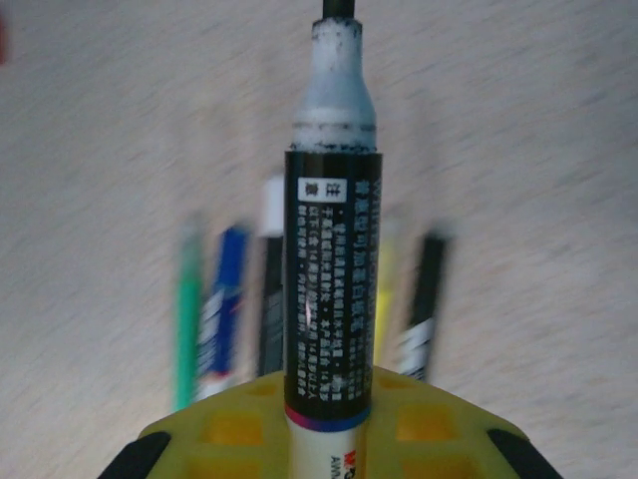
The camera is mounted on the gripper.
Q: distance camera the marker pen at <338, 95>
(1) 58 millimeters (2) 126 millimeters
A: (1) 58 millimeters
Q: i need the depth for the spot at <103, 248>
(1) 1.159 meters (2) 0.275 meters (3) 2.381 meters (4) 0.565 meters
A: (2) 0.275 meters
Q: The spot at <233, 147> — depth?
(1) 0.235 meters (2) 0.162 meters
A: (1) 0.235 meters
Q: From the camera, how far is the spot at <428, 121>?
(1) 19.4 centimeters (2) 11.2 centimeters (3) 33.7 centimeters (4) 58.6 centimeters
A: (1) 19.4 centimeters
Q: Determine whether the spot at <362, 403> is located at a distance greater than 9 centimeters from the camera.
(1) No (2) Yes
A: (1) No
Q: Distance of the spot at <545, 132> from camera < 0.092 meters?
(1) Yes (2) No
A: (2) No
